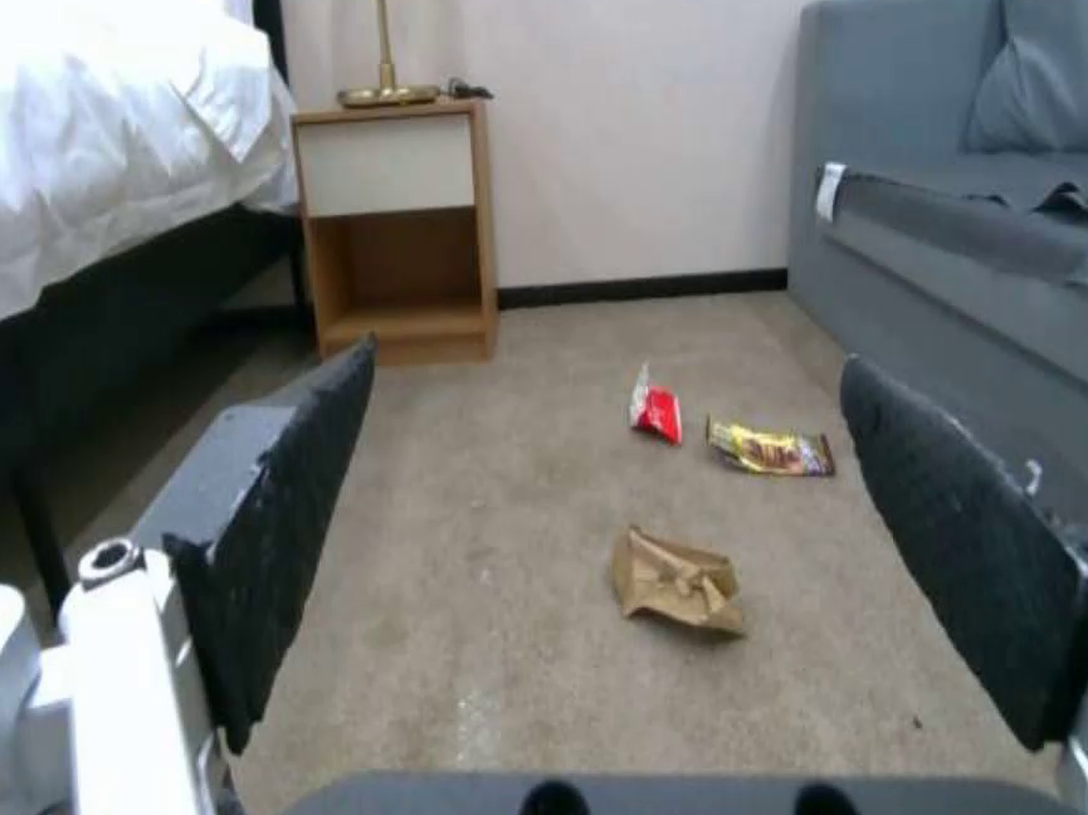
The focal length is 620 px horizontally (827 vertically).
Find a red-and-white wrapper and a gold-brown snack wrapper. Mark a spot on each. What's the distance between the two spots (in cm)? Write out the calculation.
Red-and-white wrapper: at (655, 409), depth ≈ 114.8 cm
Gold-brown snack wrapper: at (769, 448), depth ≈ 104.0 cm
Offset in the image plane ≈ 18.1 cm
Depth offset = 114.8 - 104.0 = 10.8 cm
Distance = √(offset in the image plane² + depth offset²) = √(18.1² + 10.8²) = 21.1 cm
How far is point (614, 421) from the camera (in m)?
1.184
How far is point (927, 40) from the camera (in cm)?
146.4
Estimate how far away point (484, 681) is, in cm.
70.1
